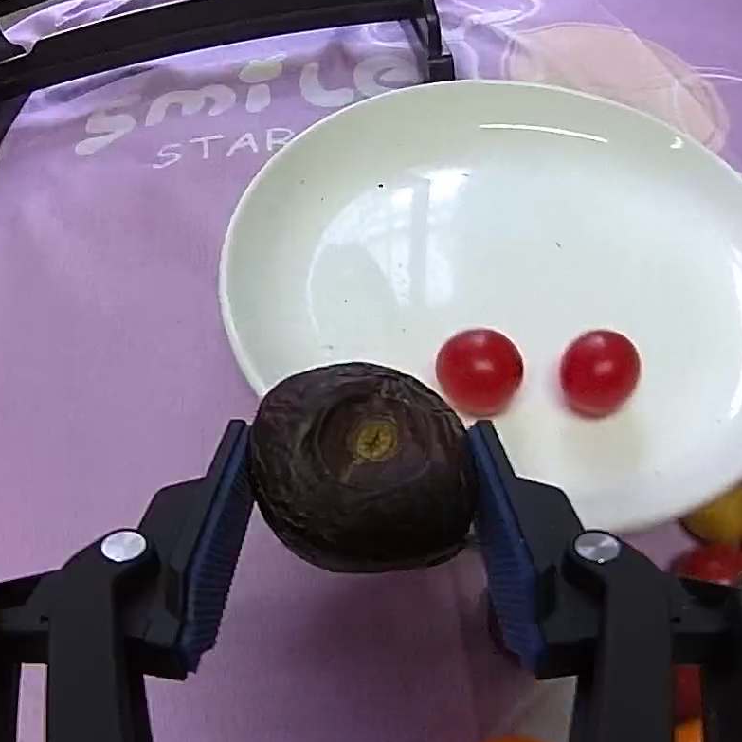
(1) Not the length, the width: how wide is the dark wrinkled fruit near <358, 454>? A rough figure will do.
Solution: About 4 cm across.
